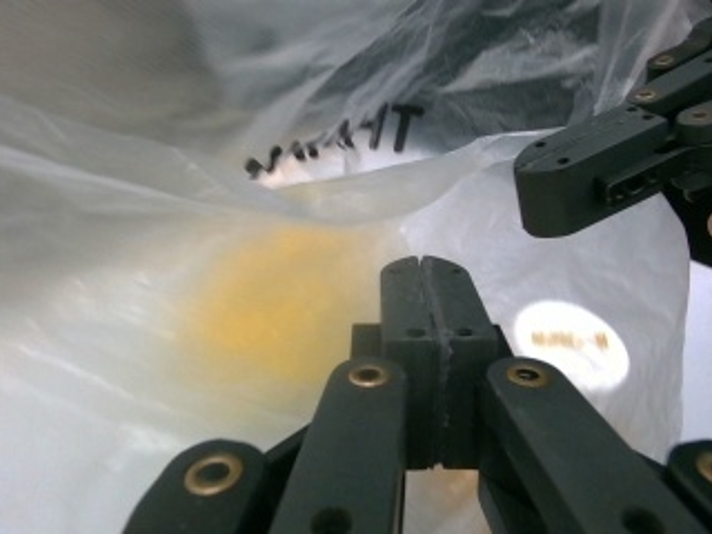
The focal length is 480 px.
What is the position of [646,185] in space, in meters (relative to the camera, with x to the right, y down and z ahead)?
(0.078, -0.022, 0.126)

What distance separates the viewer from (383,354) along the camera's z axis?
8.2 centimetres

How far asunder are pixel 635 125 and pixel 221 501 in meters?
0.132

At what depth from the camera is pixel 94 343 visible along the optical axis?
29.4cm

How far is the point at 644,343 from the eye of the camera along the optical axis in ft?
1.135

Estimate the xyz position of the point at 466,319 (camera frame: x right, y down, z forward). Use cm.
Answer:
(2.0, 0.9, 8.5)

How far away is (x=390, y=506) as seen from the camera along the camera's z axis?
50 mm

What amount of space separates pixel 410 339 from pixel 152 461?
220 mm

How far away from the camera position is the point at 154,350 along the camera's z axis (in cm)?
29.7

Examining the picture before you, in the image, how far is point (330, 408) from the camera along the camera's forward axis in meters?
0.067

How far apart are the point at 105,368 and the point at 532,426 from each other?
11.09 inches

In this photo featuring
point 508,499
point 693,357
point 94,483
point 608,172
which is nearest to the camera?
point 508,499

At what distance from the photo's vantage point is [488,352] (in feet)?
0.261

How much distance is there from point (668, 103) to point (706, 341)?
30.9 cm

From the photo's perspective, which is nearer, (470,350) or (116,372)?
(470,350)

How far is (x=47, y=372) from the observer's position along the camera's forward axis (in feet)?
0.909

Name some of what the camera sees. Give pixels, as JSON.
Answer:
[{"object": "bag", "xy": [127, 277]}]

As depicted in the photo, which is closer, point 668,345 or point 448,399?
point 448,399
